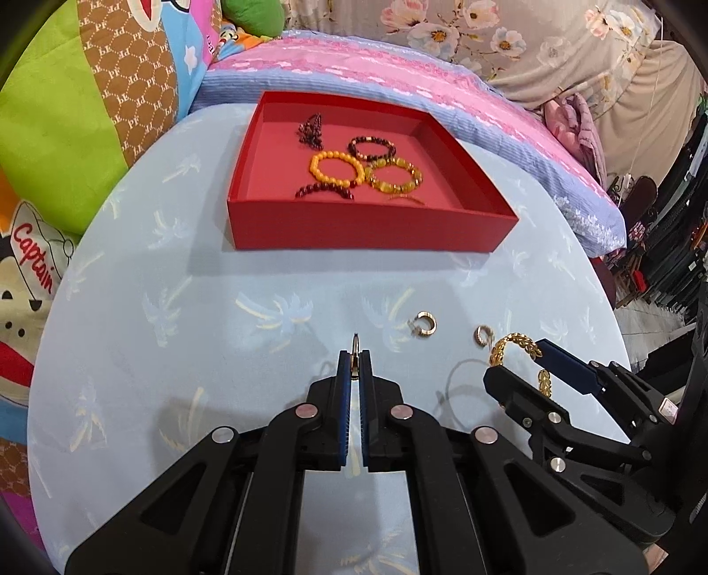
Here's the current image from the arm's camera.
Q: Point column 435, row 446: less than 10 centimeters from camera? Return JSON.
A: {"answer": true}
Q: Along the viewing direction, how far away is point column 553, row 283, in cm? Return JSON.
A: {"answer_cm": 25.8}
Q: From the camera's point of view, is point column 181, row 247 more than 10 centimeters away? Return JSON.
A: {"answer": true}
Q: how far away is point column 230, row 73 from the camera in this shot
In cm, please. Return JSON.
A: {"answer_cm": 33.8}
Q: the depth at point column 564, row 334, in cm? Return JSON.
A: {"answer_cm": 22.0}
